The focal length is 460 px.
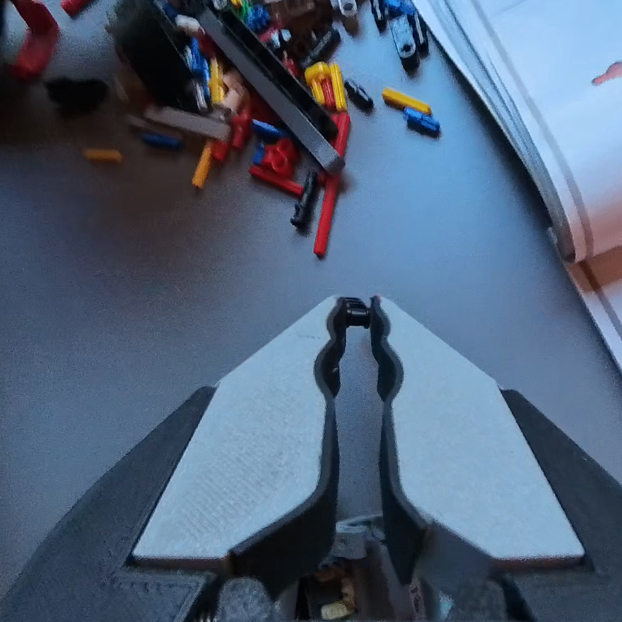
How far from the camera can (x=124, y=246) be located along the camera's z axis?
0.245m

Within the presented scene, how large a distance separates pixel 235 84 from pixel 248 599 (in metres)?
0.226

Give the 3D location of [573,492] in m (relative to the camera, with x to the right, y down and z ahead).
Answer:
(0.043, 0.030, 0.067)

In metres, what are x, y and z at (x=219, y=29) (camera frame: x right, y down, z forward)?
(-0.040, -0.130, 0.233)

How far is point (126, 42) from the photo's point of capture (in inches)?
10.22

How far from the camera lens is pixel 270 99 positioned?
210 mm

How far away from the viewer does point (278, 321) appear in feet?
0.643

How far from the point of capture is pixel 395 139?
19.5 cm

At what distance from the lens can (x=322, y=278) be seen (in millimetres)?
192

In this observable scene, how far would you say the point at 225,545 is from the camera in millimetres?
65

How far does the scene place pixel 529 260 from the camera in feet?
0.519

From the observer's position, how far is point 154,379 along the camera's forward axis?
21.6cm

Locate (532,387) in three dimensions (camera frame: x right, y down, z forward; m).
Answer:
(0.076, 0.027, 0.147)
